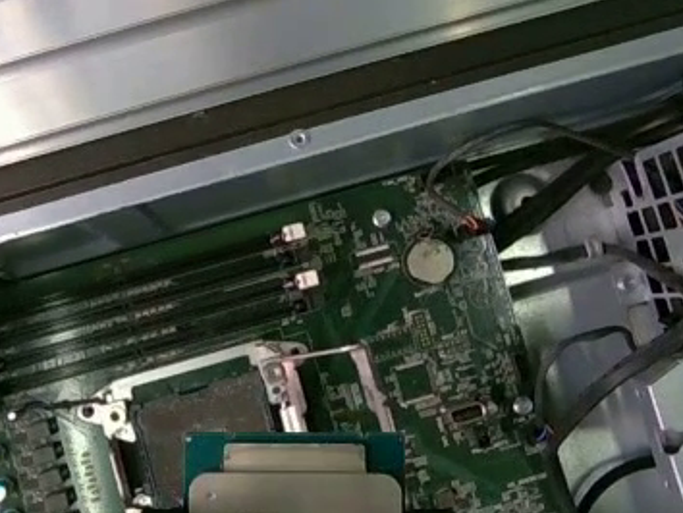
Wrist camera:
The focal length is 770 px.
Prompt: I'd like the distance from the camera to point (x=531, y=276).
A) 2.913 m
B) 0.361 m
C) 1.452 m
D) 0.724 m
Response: B

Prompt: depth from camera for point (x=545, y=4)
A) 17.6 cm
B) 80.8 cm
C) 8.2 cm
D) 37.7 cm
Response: D

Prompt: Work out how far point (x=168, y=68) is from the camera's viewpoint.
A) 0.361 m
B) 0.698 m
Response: A

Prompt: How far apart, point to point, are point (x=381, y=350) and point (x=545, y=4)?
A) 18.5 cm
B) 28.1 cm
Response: A

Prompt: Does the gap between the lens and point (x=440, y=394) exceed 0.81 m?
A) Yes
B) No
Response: B

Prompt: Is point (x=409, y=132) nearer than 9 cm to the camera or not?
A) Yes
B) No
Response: B

